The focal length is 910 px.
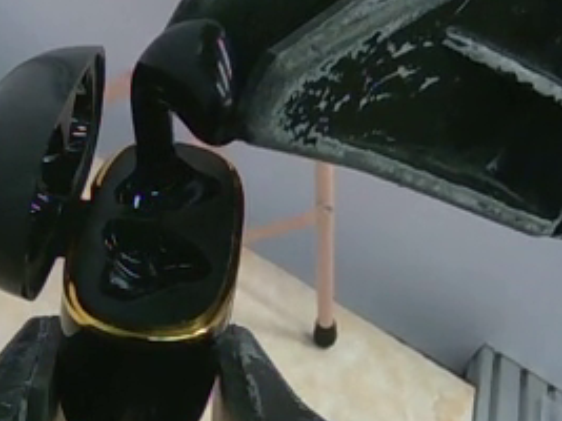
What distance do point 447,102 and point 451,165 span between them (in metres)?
0.013

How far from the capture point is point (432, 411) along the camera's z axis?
2.678 ft

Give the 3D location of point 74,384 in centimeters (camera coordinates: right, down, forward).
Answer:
(-2.8, 2.4, 12.2)

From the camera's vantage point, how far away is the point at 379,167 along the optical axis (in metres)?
0.152

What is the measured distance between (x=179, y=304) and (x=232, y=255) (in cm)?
1.3

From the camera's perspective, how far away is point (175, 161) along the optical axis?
0.134m

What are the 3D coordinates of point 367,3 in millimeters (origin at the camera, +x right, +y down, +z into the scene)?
(12, -29, 133)

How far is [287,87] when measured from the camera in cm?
12.8

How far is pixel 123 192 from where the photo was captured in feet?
0.417

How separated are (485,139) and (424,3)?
1.57 inches

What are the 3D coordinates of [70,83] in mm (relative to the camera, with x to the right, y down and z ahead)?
(-29, -17, 122)

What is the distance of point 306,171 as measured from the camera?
0.893 m

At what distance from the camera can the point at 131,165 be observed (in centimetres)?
13.2

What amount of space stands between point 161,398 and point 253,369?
0.50 inches

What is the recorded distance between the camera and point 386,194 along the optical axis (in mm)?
889

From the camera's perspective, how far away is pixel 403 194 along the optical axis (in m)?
0.884
